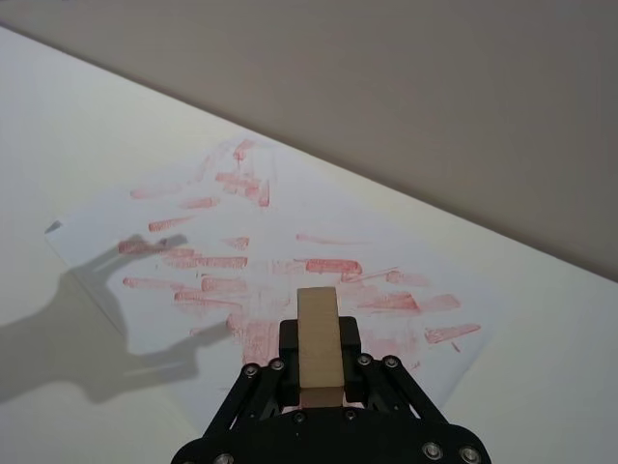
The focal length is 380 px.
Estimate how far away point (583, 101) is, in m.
0.250
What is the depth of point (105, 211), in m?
0.311
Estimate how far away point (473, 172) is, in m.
0.327
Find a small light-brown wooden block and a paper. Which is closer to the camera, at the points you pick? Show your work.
Small light-brown wooden block: at (321, 362), depth ≈ 14.5 cm
Paper: at (265, 229), depth ≈ 31.0 cm
Depths: 14.5 < 31.0
Closer: small light-brown wooden block
